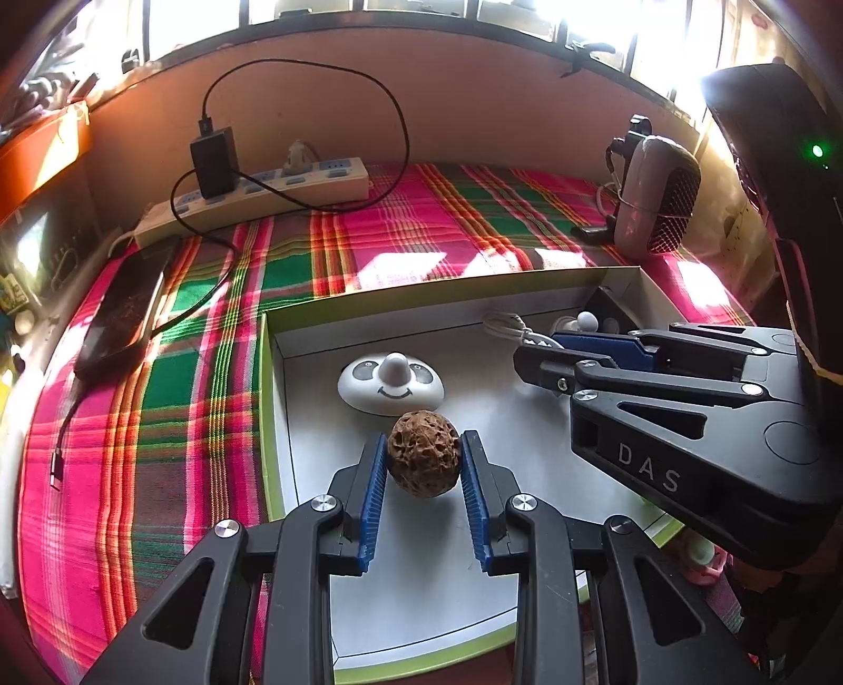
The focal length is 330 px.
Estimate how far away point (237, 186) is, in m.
0.260
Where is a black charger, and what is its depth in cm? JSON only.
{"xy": [214, 165], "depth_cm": 22.4}
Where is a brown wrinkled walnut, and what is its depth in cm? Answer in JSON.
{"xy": [424, 460], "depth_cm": 10.4}
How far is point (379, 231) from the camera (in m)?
0.247
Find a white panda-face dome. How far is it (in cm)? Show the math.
Pixel: (391, 381)
Edges: (337, 384), (442, 384)
Size in pixels = 442 - 337 = 105 px
Actual size ≈ 4.5 cm
Distance = focal length * actual size / size in pixels = 330 * 4.5 / 105 = 14.1 cm
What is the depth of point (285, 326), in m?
0.143
